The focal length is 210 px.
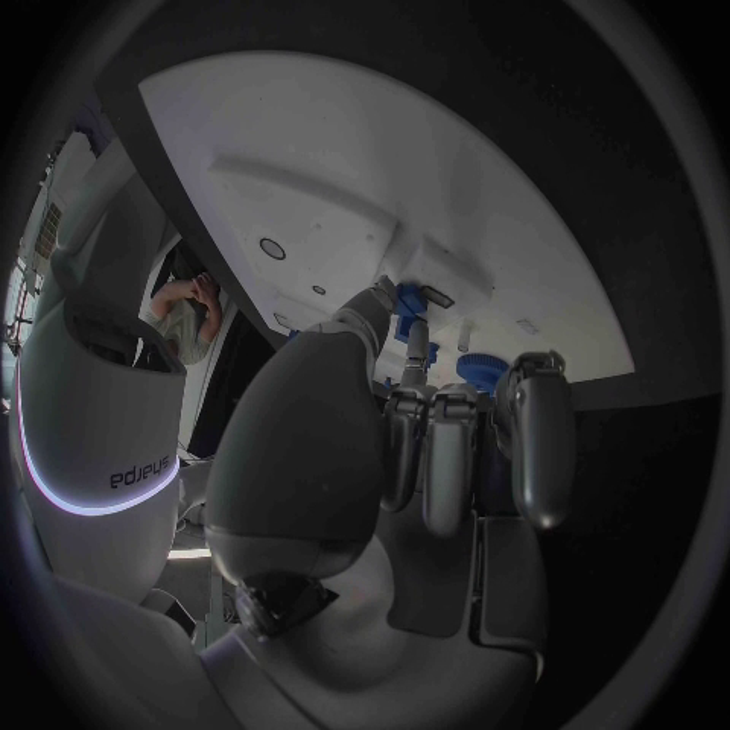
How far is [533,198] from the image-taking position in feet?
0.200

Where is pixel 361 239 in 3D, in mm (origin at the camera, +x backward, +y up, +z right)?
(-106, 56, -4)

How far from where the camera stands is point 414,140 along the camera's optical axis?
6.0 cm

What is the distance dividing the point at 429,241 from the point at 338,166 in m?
0.056

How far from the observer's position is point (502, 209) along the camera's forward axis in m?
0.069

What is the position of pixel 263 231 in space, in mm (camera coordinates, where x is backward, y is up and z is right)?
(-121, 74, -72)

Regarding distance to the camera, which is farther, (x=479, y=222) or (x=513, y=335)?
(x=513, y=335)

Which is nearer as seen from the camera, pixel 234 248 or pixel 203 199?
pixel 203 199

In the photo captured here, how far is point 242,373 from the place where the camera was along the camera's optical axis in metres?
1.284

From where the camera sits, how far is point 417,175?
7.3 centimetres

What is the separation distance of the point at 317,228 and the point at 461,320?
120 mm

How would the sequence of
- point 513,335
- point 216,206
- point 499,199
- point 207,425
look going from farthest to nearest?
1. point 207,425
2. point 513,335
3. point 216,206
4. point 499,199

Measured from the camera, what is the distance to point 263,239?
12.9 centimetres

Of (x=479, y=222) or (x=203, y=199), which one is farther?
(x=203, y=199)

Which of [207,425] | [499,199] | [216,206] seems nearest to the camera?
[499,199]

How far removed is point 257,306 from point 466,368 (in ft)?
1.000

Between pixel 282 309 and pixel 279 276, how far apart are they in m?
0.063

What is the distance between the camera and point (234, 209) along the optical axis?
0.342 ft

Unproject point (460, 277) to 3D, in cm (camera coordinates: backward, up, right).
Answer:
(-10.5, 4.0, 5.1)

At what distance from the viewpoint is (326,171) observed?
8.2 centimetres

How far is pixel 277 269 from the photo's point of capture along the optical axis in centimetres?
16.3
